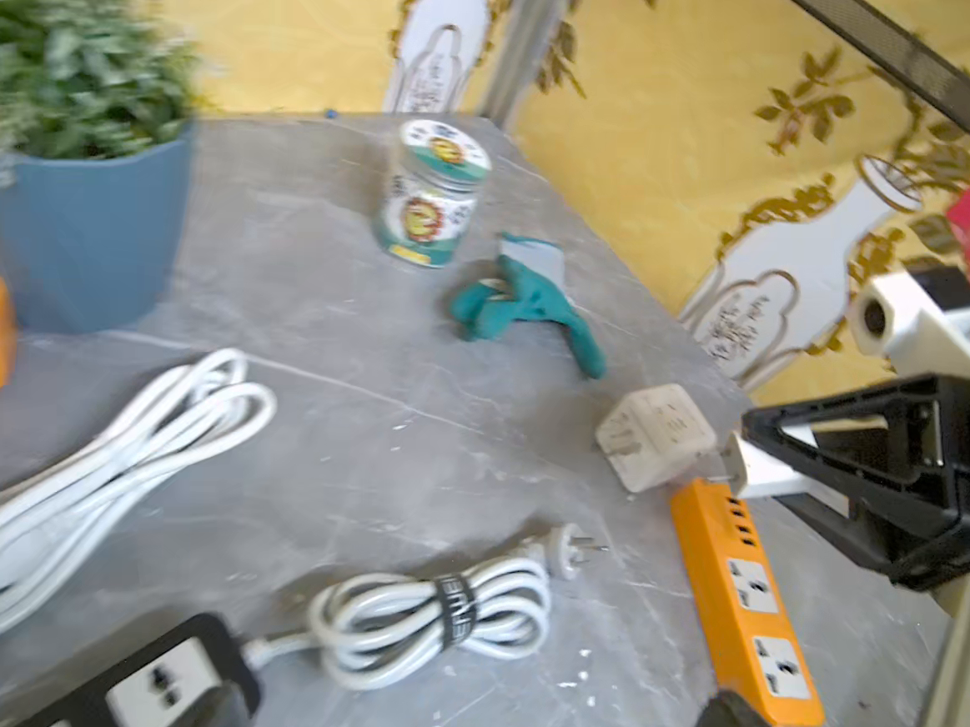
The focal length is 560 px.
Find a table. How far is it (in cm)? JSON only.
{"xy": [419, 403], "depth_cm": 40.4}
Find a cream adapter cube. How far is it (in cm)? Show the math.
Pixel: (653, 437)
Edges: (606, 457), (702, 412)
Size in the image = sqrt((702 - 606)**2 + (457 - 412)**2) = 106 px
Physical size ~ 7.7 cm
Depth = focal length * physical size / size in the image = 560 * 7.7 / 106 = 40.7 cm
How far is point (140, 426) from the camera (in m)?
0.28
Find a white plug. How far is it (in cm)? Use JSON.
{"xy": [769, 473], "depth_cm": 24.2}
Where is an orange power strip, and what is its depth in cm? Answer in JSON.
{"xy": [757, 604], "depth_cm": 37.5}
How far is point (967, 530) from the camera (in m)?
0.20
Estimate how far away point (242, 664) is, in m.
0.24
